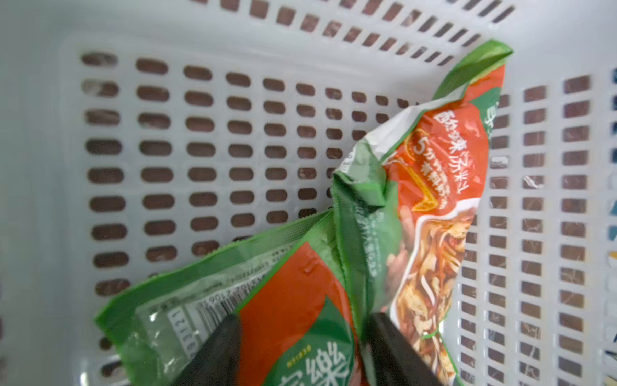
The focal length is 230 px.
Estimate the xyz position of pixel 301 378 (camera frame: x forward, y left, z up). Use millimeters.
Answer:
(77, 2, -57)

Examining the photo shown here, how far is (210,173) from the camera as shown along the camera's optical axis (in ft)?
0.313

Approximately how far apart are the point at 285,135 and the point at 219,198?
40 millimetres

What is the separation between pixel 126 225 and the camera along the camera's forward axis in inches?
3.30

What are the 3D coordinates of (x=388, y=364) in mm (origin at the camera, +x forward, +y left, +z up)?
(76, -26, -52)

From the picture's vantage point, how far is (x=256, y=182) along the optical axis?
10.4 centimetres

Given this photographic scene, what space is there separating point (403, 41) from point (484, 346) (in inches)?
7.39

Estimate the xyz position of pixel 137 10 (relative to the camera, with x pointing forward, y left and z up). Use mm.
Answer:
(76, 58, 58)

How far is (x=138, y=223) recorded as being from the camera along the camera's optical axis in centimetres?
8.5

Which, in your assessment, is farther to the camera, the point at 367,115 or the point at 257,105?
the point at 367,115

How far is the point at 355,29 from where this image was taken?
100 millimetres

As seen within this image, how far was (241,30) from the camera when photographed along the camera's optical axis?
0.091 m

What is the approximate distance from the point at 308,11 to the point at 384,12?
3.2cm

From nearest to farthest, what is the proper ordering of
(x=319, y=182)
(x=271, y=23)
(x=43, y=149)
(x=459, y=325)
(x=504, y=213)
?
(x=43, y=149) < (x=271, y=23) < (x=319, y=182) < (x=504, y=213) < (x=459, y=325)

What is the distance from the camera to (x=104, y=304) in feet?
0.271

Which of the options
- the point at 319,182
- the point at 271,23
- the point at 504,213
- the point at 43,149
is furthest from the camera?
the point at 504,213

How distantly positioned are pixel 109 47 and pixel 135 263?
72mm

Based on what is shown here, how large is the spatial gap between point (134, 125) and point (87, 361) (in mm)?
79

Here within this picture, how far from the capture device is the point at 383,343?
0.261 feet

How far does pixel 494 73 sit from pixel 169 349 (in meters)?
0.183

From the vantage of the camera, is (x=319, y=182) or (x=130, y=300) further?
(x=319, y=182)

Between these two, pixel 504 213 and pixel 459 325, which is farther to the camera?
pixel 459 325

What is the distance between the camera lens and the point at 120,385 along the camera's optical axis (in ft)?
0.275
